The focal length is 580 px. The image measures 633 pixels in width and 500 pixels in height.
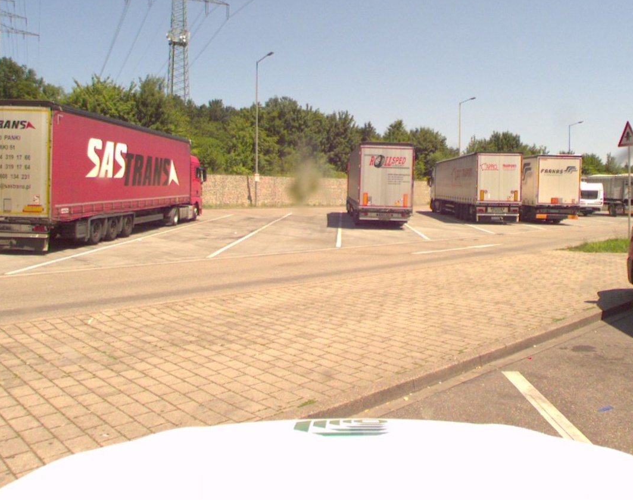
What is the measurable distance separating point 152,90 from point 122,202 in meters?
28.2

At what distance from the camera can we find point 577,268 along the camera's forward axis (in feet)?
37.6

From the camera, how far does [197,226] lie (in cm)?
2674

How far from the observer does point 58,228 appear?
18.4m

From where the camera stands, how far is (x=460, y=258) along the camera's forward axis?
14.2 m

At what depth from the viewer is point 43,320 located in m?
6.77

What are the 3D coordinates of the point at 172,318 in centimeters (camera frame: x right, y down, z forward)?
(-168, 77, 690)

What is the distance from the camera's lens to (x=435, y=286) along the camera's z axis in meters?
9.32

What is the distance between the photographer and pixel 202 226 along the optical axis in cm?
2681

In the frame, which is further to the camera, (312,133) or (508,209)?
(312,133)

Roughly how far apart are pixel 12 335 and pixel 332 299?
3.93 metres

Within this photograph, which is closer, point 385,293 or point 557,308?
point 557,308

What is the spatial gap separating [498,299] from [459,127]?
205ft

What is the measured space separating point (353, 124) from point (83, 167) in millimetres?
48307

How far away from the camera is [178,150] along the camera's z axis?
86.0 feet

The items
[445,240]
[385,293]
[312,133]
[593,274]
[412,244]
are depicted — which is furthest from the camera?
[312,133]

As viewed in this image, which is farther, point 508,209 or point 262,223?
point 508,209

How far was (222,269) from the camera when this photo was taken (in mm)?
12699

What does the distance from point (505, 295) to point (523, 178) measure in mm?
24521

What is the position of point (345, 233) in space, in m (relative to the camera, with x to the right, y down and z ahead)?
(1.24, -0.75, 24.51)

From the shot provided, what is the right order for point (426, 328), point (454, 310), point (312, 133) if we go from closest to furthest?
point (426, 328)
point (454, 310)
point (312, 133)

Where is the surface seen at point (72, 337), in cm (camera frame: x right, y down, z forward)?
(-246, 85, 600)

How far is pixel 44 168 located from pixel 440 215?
30.4 m
